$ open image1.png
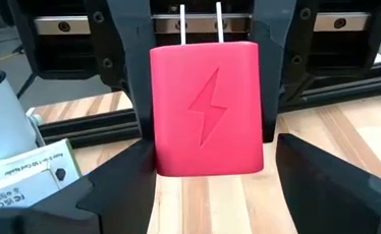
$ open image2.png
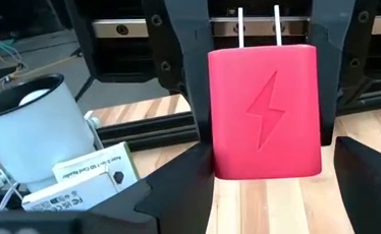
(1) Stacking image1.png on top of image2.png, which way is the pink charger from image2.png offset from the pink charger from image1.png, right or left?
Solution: right
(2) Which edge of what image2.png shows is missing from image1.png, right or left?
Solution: left
